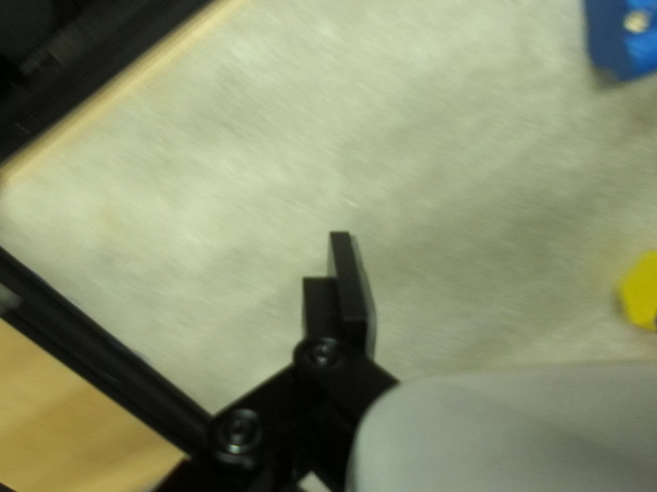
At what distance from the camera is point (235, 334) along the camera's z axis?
315 millimetres

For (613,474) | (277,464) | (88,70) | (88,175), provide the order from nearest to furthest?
1. (613,474)
2. (277,464)
3. (88,70)
4. (88,175)

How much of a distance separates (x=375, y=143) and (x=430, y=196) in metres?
0.04

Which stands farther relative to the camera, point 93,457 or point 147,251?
point 93,457

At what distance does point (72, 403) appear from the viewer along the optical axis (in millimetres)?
334

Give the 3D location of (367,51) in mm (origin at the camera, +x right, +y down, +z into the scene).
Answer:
(16, -81, 235)

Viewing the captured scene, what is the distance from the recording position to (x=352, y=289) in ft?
0.40

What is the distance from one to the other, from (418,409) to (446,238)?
22.3 centimetres

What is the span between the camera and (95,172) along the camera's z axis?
0.25 meters

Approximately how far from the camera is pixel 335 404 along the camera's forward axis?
0.10 m

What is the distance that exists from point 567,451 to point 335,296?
2.36 inches

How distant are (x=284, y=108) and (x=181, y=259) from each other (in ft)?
0.31

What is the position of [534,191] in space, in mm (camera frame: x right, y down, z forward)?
(100, -27, 284)

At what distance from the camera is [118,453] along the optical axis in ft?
1.20

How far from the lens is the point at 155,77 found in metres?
0.23

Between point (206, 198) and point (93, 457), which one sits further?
point (93, 457)

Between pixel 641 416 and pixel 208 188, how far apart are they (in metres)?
0.21

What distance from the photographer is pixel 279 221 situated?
0.28m

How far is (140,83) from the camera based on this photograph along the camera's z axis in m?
0.23

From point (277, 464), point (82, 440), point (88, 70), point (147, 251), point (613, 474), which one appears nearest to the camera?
point (613, 474)

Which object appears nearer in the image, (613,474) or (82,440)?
(613,474)

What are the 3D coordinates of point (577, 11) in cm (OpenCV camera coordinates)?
(10.1, -9.6, 23.7)

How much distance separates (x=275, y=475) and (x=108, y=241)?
0.20 meters
